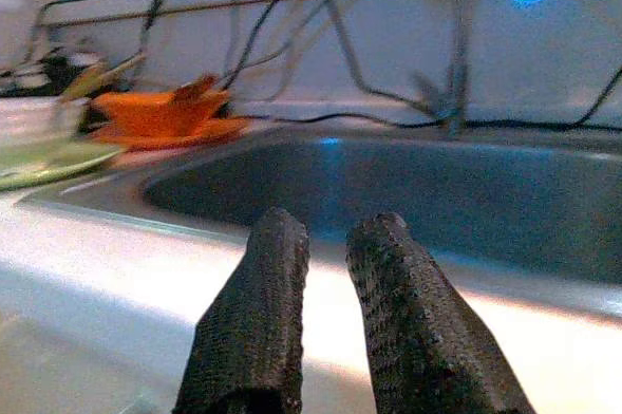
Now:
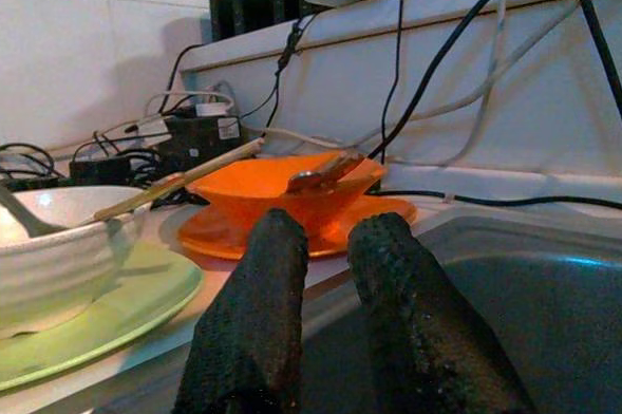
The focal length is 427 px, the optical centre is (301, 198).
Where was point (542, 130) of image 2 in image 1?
[322, 73]
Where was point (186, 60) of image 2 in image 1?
[50, 15]
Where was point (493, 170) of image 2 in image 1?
[298, 100]
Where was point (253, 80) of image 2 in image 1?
[120, 37]
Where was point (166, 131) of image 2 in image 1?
[44, 77]
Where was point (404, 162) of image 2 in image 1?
[244, 97]
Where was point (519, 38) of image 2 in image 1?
[305, 15]
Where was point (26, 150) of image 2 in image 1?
out of view
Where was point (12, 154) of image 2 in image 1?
out of view
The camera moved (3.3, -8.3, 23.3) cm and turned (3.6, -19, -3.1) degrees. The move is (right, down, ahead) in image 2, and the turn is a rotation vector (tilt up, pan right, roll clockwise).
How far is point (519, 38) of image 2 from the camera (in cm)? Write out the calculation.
In image 1: (305, 15)
Lens distortion: small
With the camera's turn undone = (305, 15) rotated by (-3.6, 19, 3.1) degrees = (460, 40)
Disparity in x = 460 - 519 = -59 px
Pixels from centre = 460 - 301 = 159 px
Depth = (focal length * move right - pixels from centre * move ahead) / disparity = (427 * 3.3 - 159 * 23.3) / (-59) = (1409.1 - 3704.7) / (-59) = -2295.6 / (-59) = 38.9 cm
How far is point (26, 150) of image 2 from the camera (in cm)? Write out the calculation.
In image 1: out of view, so can't triangulate
Depth by eye ≈ 69.1 cm
